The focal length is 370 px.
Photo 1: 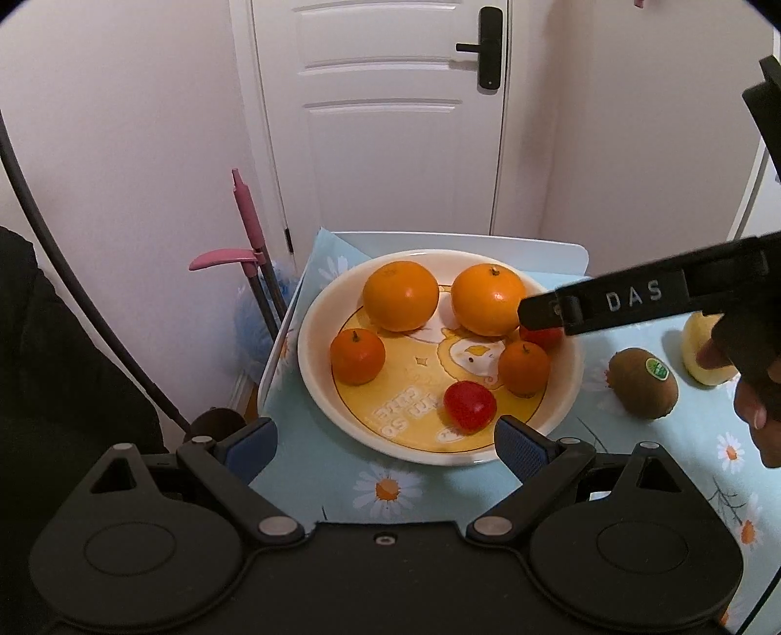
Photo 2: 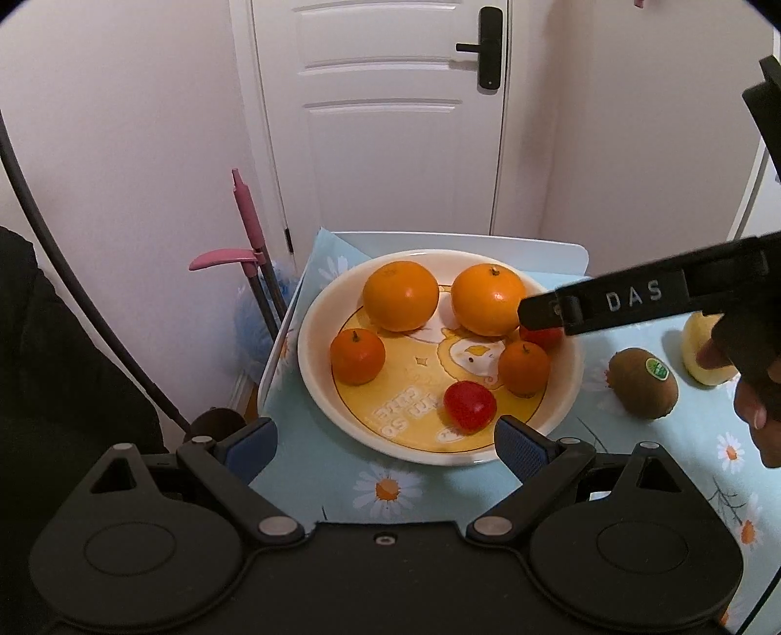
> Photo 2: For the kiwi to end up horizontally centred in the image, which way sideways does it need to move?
Left.
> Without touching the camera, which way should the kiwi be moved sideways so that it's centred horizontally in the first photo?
Left.
